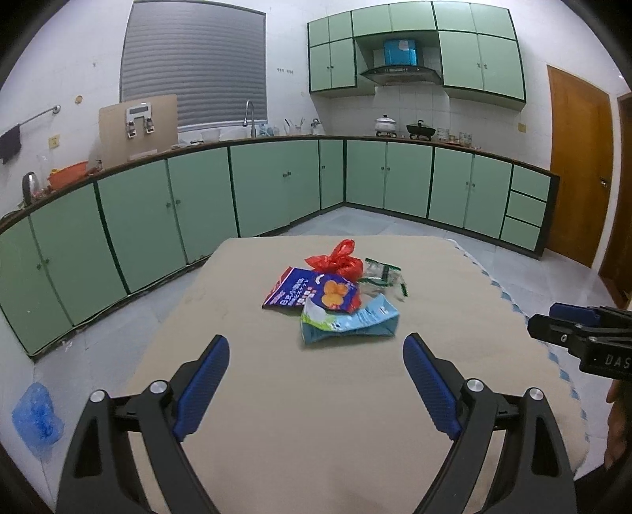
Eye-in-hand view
How far is the surface at x=478, y=111 to the surface at x=155, y=278? Roughly is fine. Don't use digits. three hundred five centimetres
Estimate the true distance between the surface at x=277, y=78 and the surface at x=276, y=239. Roughly is fine. Don't use digits. two hundred thirty-two centimetres
Guess how far the surface at x=478, y=111 is from the lens. Roughly is fine. Don't use digits. one hundred sixty centimetres
Taking 96 centimetres as the threshold, is the surface at x=277, y=78 beyond it from the camera? Reply YES or NO. YES
So how far is the surface at x=514, y=277 from the surface at x=500, y=247? Roughly is fine. Don't use digits. fifty-one centimetres
How far away from the viewer does the surface at x=500, y=247 sit? Roughly is fine. Don't use digits. one hundred sixty-three centimetres
